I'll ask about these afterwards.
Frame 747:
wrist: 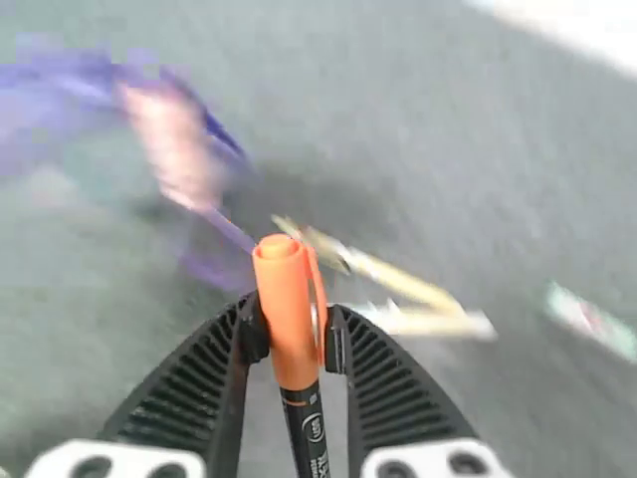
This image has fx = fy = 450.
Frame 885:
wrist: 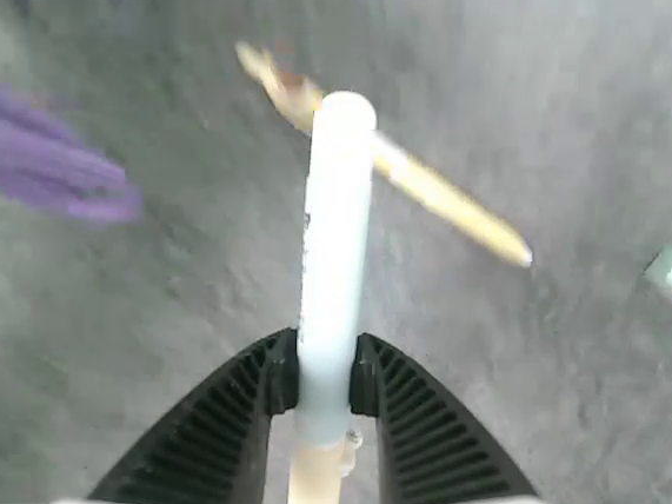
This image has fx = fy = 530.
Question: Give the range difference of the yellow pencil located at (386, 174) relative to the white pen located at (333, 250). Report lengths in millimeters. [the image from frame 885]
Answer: 116mm.

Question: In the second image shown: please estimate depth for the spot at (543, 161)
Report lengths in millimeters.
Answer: 231mm.

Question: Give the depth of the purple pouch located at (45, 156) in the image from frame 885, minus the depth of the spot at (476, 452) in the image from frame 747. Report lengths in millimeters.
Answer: 149mm.

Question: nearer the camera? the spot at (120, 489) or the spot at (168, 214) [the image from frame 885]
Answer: The spot at (120, 489).

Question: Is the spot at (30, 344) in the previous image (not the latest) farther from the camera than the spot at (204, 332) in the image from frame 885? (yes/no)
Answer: Yes.

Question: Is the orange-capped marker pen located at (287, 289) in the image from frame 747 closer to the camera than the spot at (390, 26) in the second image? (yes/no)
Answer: Yes.

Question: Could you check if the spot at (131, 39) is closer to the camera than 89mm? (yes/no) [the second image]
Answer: No.

